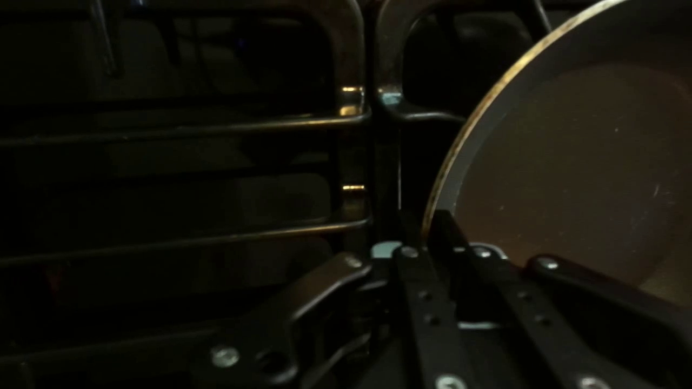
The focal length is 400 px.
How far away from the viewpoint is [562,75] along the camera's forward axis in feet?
0.562

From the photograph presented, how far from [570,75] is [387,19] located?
0.084 meters

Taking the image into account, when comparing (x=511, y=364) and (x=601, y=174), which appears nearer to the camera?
(x=511, y=364)

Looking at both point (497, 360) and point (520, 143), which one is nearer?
point (497, 360)

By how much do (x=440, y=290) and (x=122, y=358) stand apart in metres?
0.213

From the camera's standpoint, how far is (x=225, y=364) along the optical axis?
0.268 ft

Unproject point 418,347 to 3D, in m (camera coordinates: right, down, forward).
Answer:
(0.014, 0.030, 0.078)

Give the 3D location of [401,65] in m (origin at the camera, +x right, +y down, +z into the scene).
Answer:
(0.026, -0.063, 0.192)

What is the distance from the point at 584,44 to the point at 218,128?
14.9cm

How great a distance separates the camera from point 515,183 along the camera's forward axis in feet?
0.619

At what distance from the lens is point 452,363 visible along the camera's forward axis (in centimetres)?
7.3

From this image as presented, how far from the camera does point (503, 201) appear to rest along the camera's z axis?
0.191 meters

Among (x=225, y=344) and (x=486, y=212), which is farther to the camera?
(x=486, y=212)

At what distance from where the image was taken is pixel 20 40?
20.0 centimetres

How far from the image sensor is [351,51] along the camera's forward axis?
0.185m

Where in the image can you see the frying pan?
(562, 173)

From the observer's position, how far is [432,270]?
0.381ft

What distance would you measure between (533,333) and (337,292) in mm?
48
